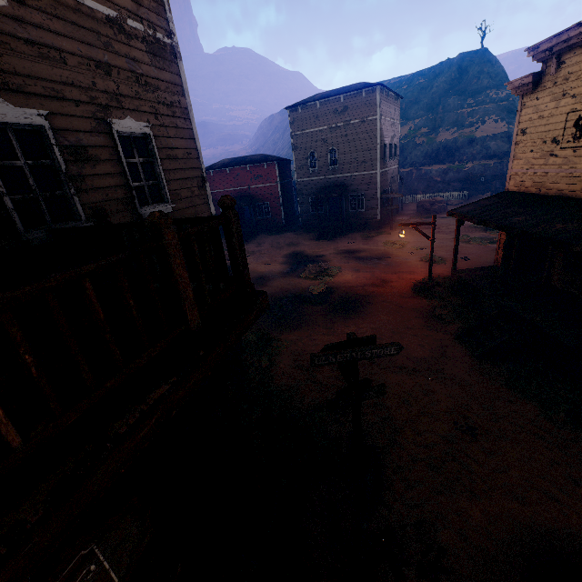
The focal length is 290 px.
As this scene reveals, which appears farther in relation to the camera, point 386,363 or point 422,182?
point 422,182

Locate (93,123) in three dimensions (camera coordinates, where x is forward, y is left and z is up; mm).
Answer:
(4809, 3268, 2772)

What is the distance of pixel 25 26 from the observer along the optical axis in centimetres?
394

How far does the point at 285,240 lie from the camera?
26984 mm

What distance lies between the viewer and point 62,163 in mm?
4348

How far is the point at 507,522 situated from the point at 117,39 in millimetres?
10987

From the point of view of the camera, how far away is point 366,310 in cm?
1295

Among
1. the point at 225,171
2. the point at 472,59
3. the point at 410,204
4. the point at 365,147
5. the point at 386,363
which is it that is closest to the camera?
the point at 386,363

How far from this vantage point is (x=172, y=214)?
6.50 metres

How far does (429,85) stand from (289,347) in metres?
66.1

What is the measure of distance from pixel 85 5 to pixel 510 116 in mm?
55058

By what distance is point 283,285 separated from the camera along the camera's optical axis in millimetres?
16859

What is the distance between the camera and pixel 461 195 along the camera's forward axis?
113ft

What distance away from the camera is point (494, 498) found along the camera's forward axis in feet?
18.0

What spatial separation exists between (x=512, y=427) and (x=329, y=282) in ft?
35.5

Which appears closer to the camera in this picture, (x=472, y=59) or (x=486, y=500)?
(x=486, y=500)

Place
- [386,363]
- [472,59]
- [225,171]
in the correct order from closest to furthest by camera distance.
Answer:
[386,363]
[225,171]
[472,59]

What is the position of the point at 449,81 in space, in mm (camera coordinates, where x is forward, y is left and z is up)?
(52906, -28850, 38109)

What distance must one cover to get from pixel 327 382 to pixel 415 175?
39277 millimetres

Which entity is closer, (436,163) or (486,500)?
(486,500)

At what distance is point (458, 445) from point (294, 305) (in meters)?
8.93

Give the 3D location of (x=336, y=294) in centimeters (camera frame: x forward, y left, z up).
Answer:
(1495, -231, -16)

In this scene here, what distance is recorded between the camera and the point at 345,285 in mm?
15898
